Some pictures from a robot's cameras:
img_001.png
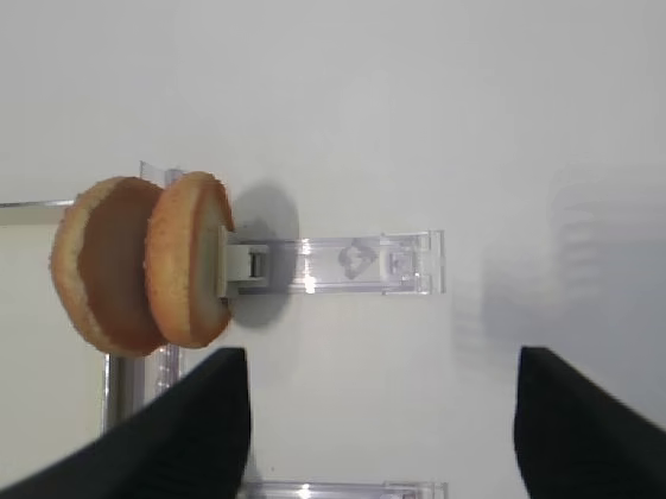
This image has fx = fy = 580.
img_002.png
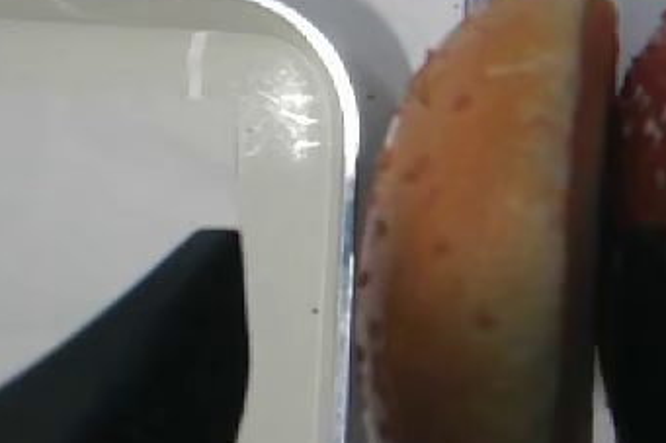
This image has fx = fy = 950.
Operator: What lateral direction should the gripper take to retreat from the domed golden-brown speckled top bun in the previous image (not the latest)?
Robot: right
